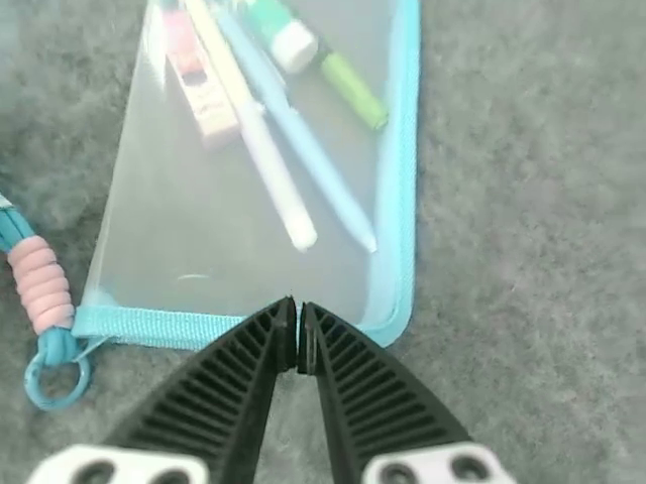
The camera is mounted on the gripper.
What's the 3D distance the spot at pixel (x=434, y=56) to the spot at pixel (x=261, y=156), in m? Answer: 0.104 meters.
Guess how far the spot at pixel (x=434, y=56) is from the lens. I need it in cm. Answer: 23.2 centimeters.
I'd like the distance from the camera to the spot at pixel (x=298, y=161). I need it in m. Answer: 0.206 meters.
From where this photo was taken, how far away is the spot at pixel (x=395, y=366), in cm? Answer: 10.0 centimeters.
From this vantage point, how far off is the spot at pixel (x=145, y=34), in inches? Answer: 8.2 inches.
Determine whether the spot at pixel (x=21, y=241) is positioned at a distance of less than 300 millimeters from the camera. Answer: Yes.
